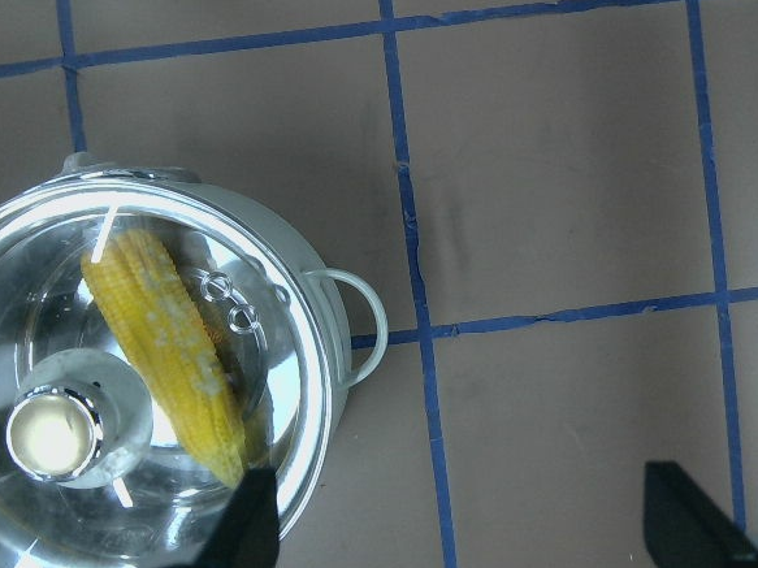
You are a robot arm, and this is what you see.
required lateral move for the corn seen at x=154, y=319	Left
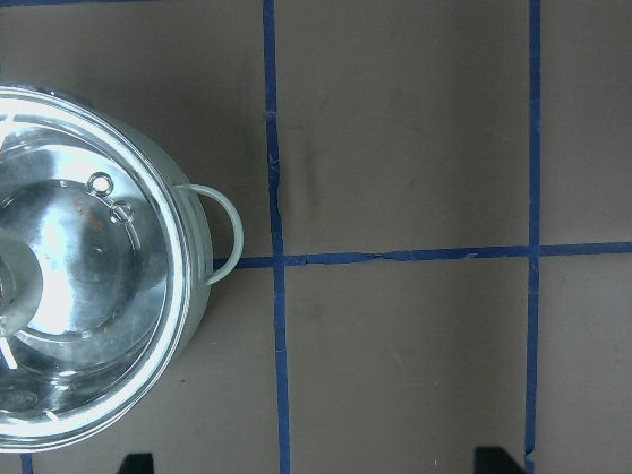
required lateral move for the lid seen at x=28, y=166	Left
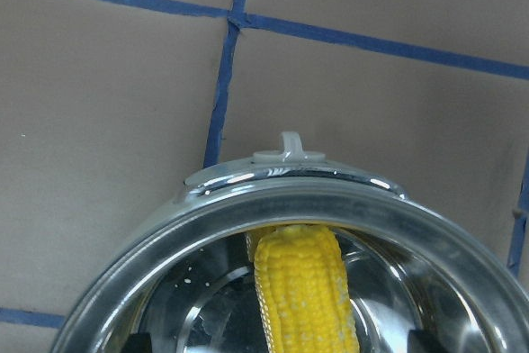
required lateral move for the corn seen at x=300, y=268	Right
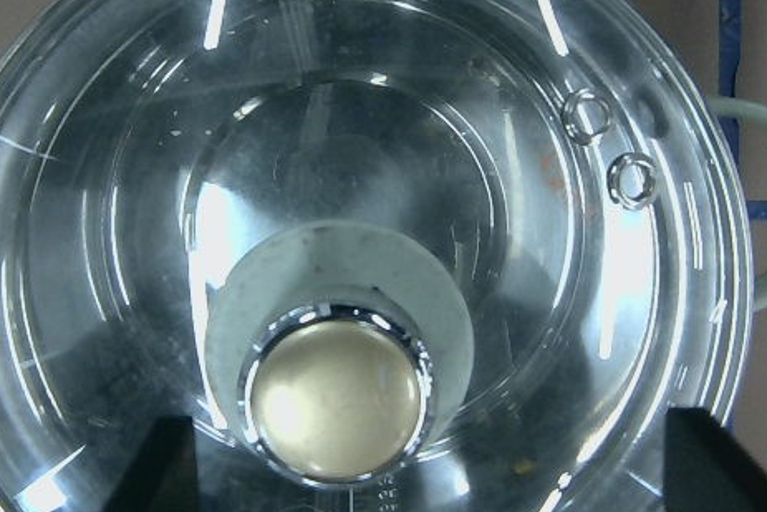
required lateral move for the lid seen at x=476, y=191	Right
